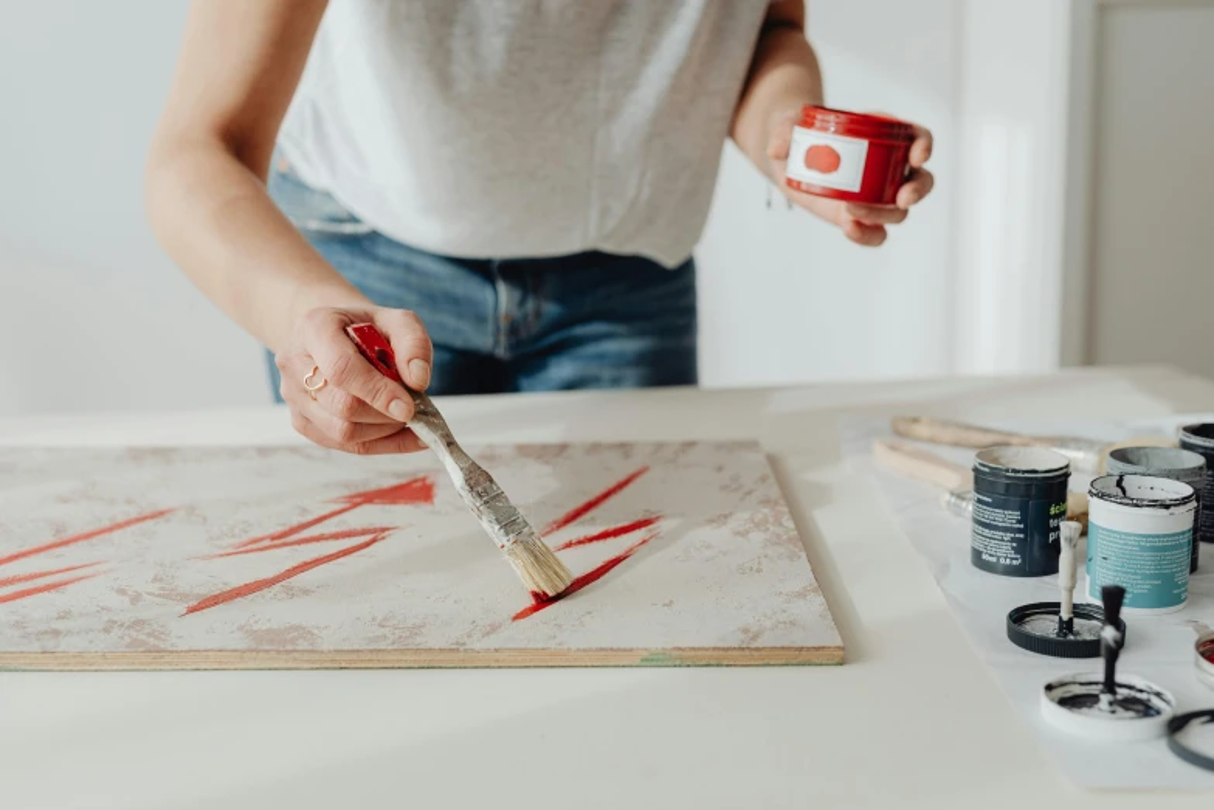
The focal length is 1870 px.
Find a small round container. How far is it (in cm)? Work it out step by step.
Location: (1140, 540)
Opposite edges: (1134, 475), (1148, 615)
Size in pixels = sqrt((1148 - 1134)**2 + (615 - 475)**2) = 141 px
Physical size ~ 7.5 cm
Depth = focal length * physical size / size in pixels = 1870 * 7.5 / 141 = 99.5 cm
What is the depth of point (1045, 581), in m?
1.052
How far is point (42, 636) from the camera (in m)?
1.004
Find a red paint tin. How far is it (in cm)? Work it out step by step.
Location: (848, 155)
Opposite edges: (789, 152), (909, 159)
Size in pixels = sqrt((909 - 789)**2 + (159 - 152)**2) = 120 px
Physical size ~ 7.6 cm
Depth = focal length * physical size / size in pixels = 1870 * 7.6 / 120 = 118.4 cm
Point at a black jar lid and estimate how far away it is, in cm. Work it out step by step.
Location: (1051, 640)
Opposite edges: (1008, 626), (1124, 636)
Size in pixels = sqrt((1124 - 1008)**2 + (636 - 626)**2) = 116 px
Physical size ~ 6.0 cm
Depth = focal length * physical size / size in pixels = 1870 * 6.0 / 116 = 96.7 cm
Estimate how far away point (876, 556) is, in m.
1.103
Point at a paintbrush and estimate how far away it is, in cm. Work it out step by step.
Location: (999, 438)
Opposite edges: (893, 425), (1172, 444)
Size in pixels = sqrt((1172 - 893)**2 + (444 - 425)**2) = 280 px
Physical size ~ 19.1 cm
Depth = focal length * physical size / size in pixels = 1870 * 19.1 / 280 = 127.6 cm
